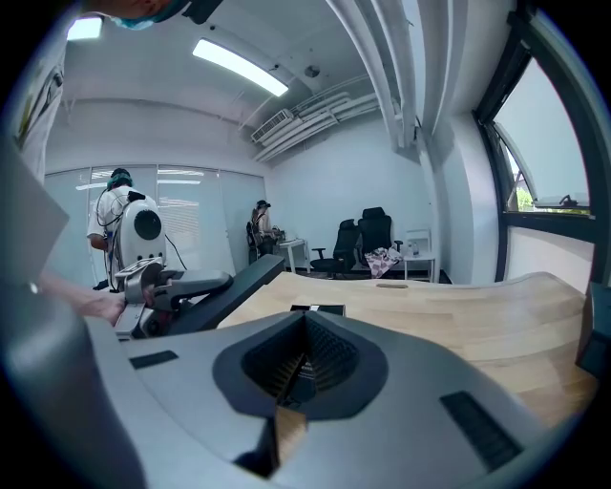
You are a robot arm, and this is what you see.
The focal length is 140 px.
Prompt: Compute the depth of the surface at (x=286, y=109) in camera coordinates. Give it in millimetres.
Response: 1995

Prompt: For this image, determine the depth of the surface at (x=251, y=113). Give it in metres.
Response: 2.335

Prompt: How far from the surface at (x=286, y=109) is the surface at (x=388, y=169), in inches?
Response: 79.1

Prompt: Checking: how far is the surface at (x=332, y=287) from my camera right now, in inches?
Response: 23.0

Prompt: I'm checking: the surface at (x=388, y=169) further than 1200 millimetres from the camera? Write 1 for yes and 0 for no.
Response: 1

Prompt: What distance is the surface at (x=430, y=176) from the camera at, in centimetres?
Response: 133.5

